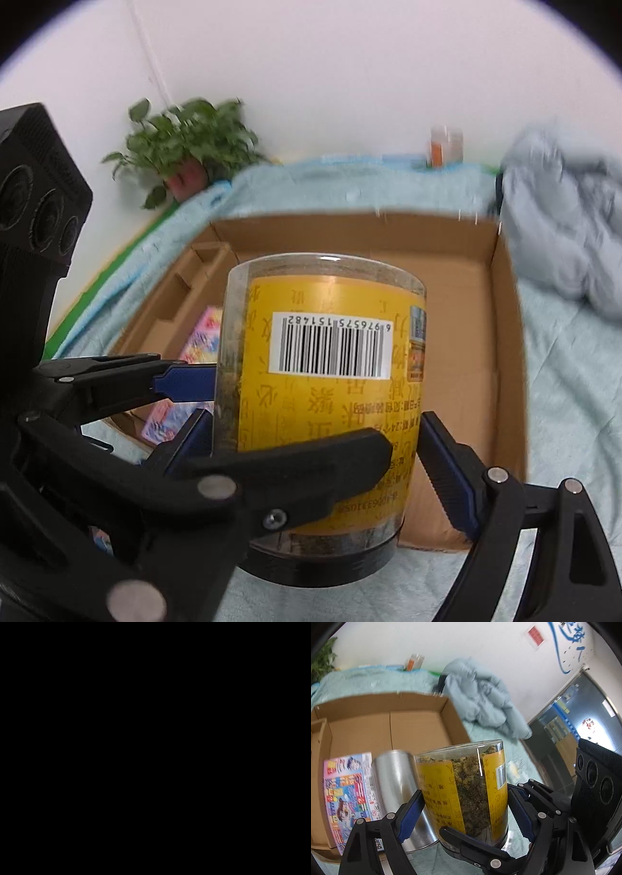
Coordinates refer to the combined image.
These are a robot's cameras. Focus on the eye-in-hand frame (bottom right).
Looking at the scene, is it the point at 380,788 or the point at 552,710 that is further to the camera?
the point at 552,710

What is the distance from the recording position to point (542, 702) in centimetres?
187.8

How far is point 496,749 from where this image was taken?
98 mm

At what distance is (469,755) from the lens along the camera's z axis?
89 mm

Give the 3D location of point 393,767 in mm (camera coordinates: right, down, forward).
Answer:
(-120, 29, 171)

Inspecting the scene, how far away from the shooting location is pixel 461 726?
0.340 meters

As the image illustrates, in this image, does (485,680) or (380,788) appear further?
(485,680)

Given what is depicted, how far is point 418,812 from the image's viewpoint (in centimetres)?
9.8

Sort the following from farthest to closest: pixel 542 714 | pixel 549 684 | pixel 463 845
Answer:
pixel 542 714 → pixel 549 684 → pixel 463 845

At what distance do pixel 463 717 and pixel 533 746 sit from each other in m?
2.494

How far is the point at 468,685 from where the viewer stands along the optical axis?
441 millimetres

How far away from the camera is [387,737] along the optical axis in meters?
0.279

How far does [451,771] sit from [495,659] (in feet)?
3.753

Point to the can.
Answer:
(395,790)

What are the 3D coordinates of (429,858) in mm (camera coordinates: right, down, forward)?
(-81, 235, 172)

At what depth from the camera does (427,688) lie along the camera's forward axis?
525mm

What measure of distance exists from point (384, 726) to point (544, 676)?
1881mm

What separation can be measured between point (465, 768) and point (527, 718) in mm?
2544
